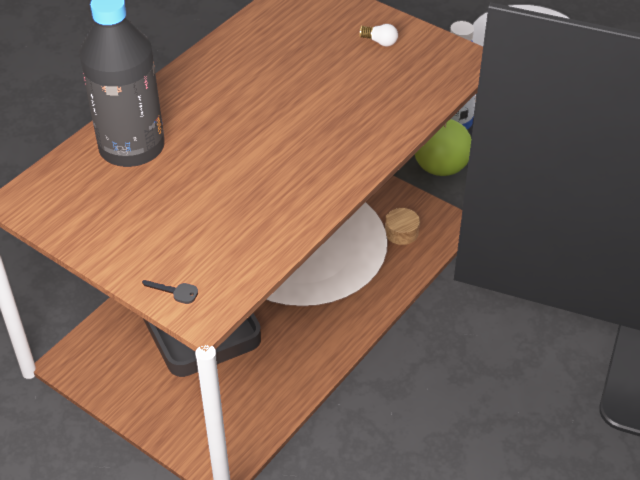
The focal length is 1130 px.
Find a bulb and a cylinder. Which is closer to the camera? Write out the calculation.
Bulb: at (380, 34), depth ≈ 123.3 cm
Cylinder: at (402, 226), depth ≈ 138.5 cm
Comparison: 123.3 < 138.5
Answer: bulb
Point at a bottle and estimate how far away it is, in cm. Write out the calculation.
Position in the image: (121, 87)
Endpoints: (86, 87), (155, 77)
Size in the image = √((155 − 86)² + (87 − 77)²) = 70 px
True size ≈ 6.5 cm
Distance from the camera = focal length × true size ÷ size in the image = 1130 × 6.5 ÷ 70 = 104.9 cm
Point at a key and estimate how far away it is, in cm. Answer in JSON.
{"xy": [177, 292], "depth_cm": 100.2}
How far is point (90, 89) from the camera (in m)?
1.059
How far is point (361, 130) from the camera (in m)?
1.153
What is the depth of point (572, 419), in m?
1.231
